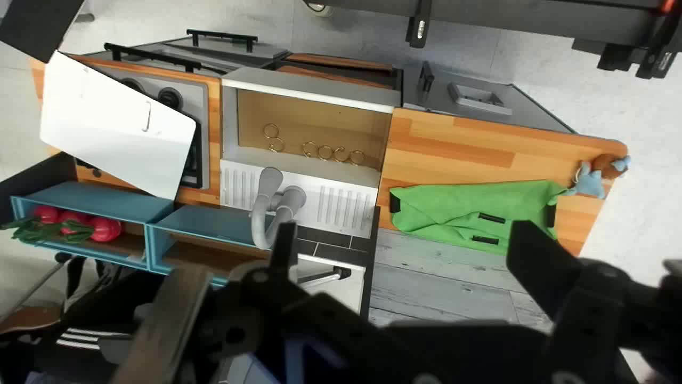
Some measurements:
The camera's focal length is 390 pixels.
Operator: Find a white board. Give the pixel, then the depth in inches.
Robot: 114,128, 31.7 inches
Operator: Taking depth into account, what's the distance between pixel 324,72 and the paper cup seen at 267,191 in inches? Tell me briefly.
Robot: I don't see any paper cup in this image.
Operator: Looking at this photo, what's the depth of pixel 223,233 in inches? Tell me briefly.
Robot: Pixel 223,233 lies at roughly 30.1 inches from the camera.
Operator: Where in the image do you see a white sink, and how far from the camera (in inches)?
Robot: 314,170, 32.5 inches
